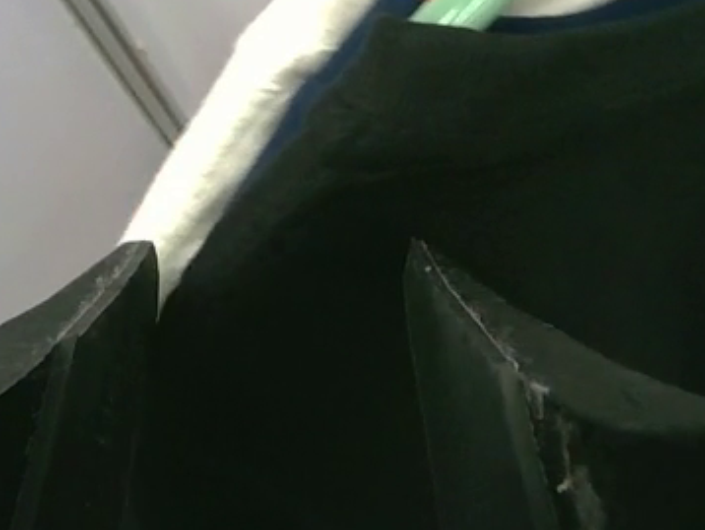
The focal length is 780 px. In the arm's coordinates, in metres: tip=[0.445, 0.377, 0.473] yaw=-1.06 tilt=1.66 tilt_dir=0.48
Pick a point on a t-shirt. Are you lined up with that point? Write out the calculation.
T-shirt: pixel (688, 184)
Going straight down, the gripper lands at: (279, 260)
Offset right in the picture ≈ 0.082 m
Offset up in the picture ≈ 0.021 m
Picture right, in the arm's axes = (cos(yaw), sin(yaw)) = (cos(-1.06), sin(-1.06)) = (0.489, -0.872)
Picture up, in the arm's axes = (-sin(yaw), cos(yaw)) = (0.872, 0.489)
Move = offset right * picture right + offset up * picture up = 0.082 * (0.489, -0.872) + 0.021 * (0.872, 0.489) = (0.058, -0.061) m
Target = tip + move = (0.445, 0.377) + (0.058, -0.061) = (0.503, 0.316) m
Length of the move = sqrt(0.058^2 + (-0.061)^2) = 0.084 m
Lined up (within 0.02 m)? 0.084 >= 0.02, so no
